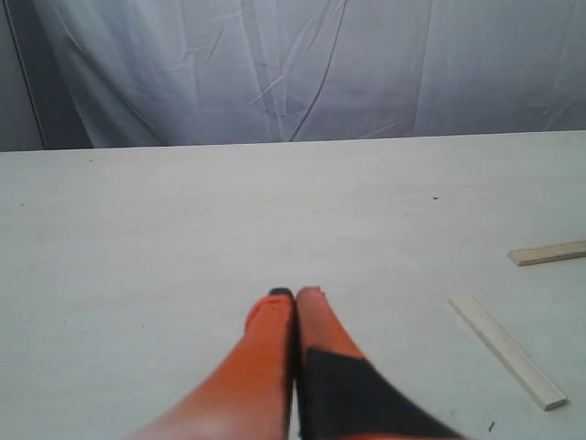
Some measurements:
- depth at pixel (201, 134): 33.4 inches.
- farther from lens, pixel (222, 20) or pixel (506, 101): Pixel (506, 101).
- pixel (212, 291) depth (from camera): 15.5 inches.
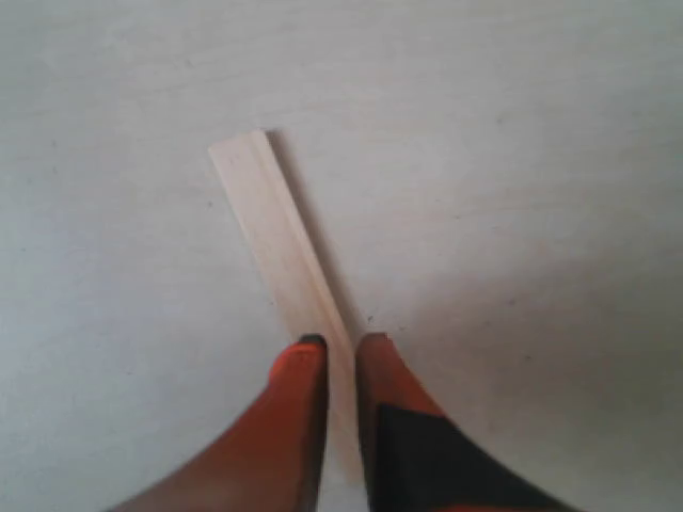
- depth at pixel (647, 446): 6.8 inches.
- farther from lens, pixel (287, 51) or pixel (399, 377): Pixel (287, 51).
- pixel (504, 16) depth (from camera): 7.0 inches.
